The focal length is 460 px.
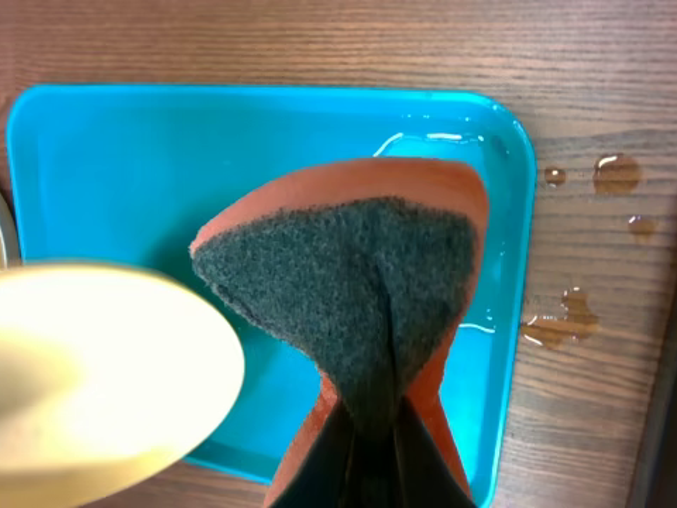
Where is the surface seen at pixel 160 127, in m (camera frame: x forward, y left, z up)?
(0.352, 0.133, 0.095)

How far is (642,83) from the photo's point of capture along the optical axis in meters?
0.237

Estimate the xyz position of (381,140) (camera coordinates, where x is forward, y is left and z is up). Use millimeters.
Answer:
(294, -28, 73)

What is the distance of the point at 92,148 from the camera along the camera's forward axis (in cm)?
37.9

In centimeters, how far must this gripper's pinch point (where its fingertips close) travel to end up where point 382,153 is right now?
22.6

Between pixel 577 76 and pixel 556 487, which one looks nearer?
pixel 577 76

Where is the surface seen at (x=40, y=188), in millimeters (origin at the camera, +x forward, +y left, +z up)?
(404, 251, 56)

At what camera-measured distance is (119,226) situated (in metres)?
0.387

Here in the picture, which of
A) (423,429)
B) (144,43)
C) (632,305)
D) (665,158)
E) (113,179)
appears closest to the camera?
(423,429)

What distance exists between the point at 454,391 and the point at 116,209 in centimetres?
30.0

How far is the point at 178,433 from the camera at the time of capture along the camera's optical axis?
31.4cm

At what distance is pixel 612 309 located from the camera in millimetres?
266

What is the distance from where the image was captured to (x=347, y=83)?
0.296 metres

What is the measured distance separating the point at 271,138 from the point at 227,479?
293 millimetres

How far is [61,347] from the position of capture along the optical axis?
261 millimetres

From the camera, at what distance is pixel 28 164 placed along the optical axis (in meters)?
0.396

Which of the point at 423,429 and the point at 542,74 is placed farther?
the point at 542,74

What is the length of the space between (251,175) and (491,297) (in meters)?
0.186

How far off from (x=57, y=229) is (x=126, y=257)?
0.243 feet

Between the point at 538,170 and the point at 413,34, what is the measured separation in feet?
0.367

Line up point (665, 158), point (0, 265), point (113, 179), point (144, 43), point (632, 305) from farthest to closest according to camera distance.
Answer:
point (0, 265), point (113, 179), point (144, 43), point (632, 305), point (665, 158)

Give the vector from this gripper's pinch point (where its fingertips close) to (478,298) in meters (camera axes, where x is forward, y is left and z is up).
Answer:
(0.196, -0.084, 0.006)

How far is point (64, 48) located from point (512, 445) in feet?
1.475

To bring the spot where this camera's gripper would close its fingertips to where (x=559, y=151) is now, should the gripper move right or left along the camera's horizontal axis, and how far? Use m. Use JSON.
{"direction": "right", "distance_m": 0.123}

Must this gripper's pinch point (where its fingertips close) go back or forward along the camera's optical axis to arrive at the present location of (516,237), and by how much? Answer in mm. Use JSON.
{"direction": "forward", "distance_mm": 172}

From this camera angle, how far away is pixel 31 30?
1.246 ft

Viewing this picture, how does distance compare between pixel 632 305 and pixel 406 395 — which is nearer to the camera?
pixel 406 395
